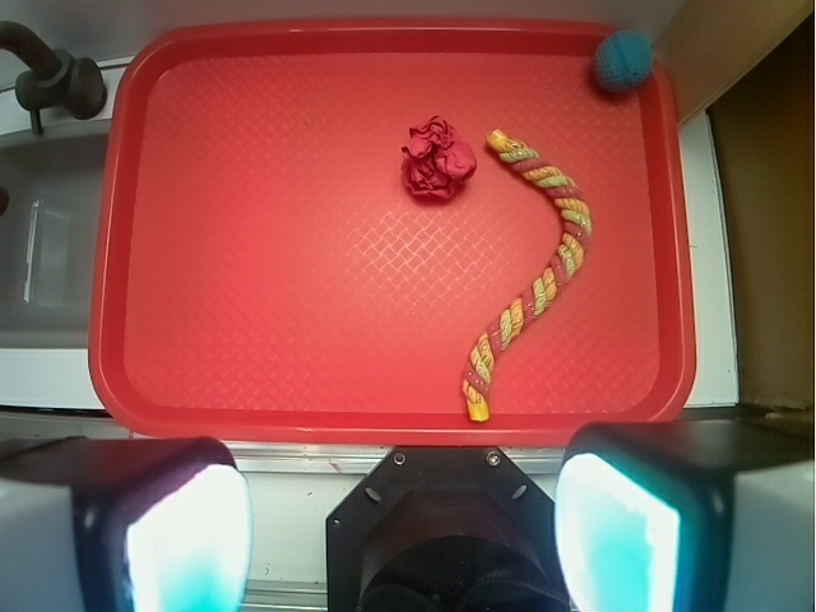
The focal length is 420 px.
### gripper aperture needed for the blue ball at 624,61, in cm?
3.8

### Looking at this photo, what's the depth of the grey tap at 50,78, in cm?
27.1

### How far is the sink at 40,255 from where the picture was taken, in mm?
294

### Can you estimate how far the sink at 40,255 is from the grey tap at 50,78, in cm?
12.8

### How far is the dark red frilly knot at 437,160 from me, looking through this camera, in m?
0.258

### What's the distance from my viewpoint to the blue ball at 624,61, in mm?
270

